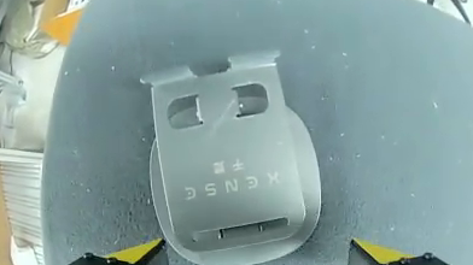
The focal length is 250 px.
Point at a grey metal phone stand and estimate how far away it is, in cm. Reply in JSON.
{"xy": [232, 175], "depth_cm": 10.7}
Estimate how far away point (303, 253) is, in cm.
12.6
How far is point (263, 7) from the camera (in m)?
0.135
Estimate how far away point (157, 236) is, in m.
0.123
